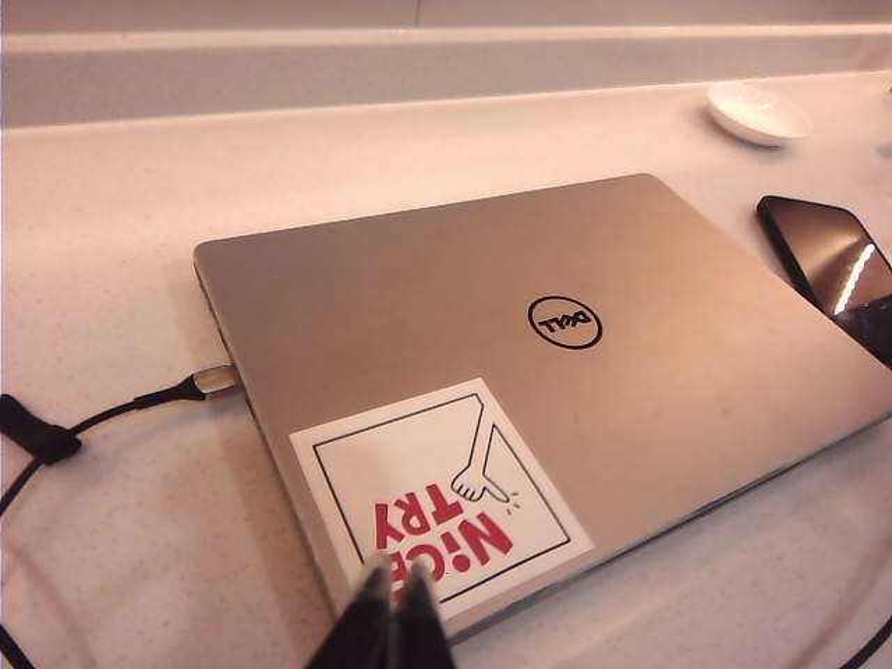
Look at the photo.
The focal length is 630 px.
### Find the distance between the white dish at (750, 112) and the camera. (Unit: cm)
62.5 cm.

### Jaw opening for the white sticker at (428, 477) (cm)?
8.9 cm.

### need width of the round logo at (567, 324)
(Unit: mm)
40 mm.

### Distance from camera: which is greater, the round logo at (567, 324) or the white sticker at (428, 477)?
The round logo.

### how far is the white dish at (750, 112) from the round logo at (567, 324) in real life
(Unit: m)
0.430 m.

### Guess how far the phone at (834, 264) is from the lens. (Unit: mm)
445 mm.

